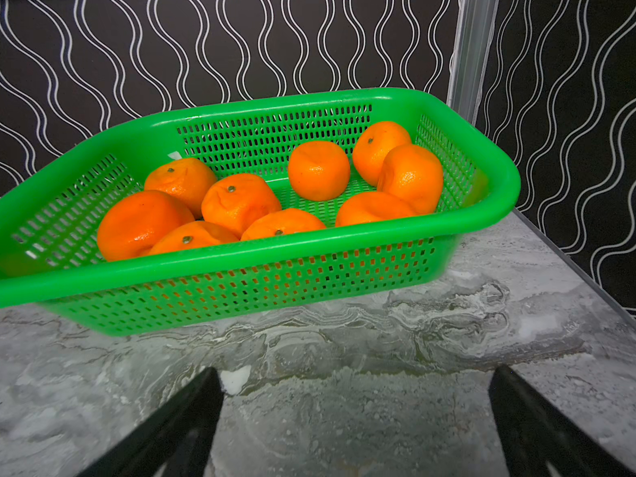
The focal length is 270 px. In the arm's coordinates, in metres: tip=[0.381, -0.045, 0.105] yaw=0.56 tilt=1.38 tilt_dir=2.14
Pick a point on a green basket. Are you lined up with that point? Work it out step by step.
Green basket: pixel (251, 251)
Going straight down, the gripper lands at: (369, 471)
Gap right in the image ~ -0.060 m
Gap up in the image ~ 0.067 m
Image right, in the arm's axes = (cos(yaw), sin(yaw)) = (cos(0.56), sin(0.56)) = (0.847, 0.531)
Image up, in the arm's axes = (-sin(yaw), cos(yaw)) = (-0.531, 0.847)
Move = gap right * image right + gap up * image up = -0.060 * (0.847, 0.531) + 0.067 * (-0.531, 0.847) = (-0.086, 0.025) m
Goal = tip + move = (0.381, -0.045) + (-0.086, 0.025) = (0.295, -0.020) m
Length of the move = sqrt((-0.086)**2 + 0.025**2) = 0.090 m
Lined up (within 0.02 m)? 0.090 >= 0.02, so no
